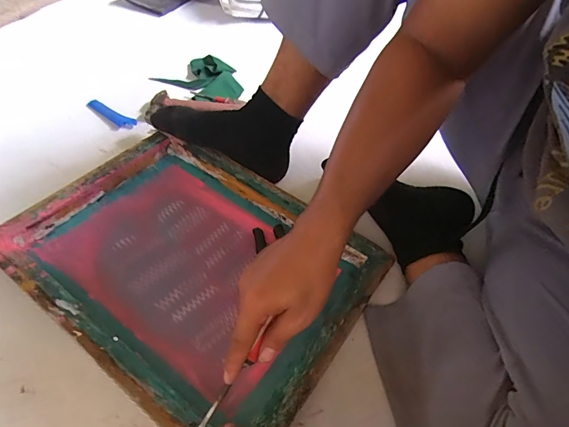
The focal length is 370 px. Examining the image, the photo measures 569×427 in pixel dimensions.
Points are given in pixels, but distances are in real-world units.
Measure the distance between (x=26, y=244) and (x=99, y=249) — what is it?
10.5 cm

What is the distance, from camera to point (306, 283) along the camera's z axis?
0.34 meters

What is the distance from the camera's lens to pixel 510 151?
481mm

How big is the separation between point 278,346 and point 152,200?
1.102ft

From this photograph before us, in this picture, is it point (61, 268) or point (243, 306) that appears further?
point (61, 268)

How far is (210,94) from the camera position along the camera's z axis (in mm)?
800

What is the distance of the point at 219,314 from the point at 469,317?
0.30 m

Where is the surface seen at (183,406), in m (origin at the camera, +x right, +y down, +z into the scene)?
(-0.107, 0.204, 0.366)

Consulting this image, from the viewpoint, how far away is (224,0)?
3.074ft

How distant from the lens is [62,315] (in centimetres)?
40.2

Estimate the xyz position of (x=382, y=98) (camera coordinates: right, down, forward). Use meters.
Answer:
(0.091, -0.109, 0.367)

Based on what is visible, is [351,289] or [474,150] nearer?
[351,289]

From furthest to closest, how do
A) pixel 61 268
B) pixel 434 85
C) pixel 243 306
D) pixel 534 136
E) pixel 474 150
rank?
1. pixel 474 150
2. pixel 61 268
3. pixel 534 136
4. pixel 434 85
5. pixel 243 306

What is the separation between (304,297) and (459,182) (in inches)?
16.73

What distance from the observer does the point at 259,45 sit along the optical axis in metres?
1.07

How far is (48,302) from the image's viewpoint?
0.41 m

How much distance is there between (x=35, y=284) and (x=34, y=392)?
0.12 m

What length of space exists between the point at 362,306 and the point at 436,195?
0.22 m

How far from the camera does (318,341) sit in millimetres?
433

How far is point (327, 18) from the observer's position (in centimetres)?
47.8

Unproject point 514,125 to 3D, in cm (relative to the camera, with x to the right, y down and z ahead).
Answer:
(27.5, -10.5, 48.0)

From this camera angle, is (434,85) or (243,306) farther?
(434,85)

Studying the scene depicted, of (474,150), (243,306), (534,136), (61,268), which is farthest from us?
(474,150)
